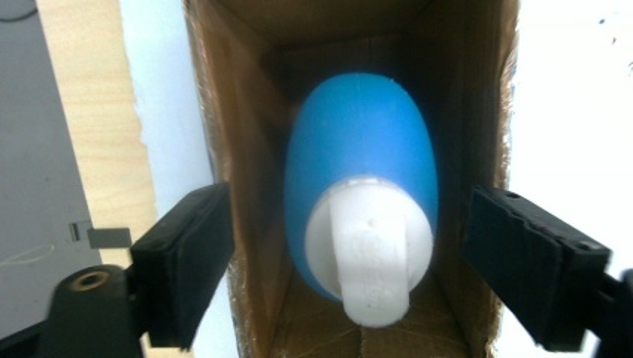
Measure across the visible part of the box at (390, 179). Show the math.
Real size ≈ 9.2 cm
Opposite edges: (227, 179), (503, 179)
Size in the image = 503 - 227 = 276 px
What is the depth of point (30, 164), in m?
1.034
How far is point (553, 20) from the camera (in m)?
0.239
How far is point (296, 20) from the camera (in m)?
0.159
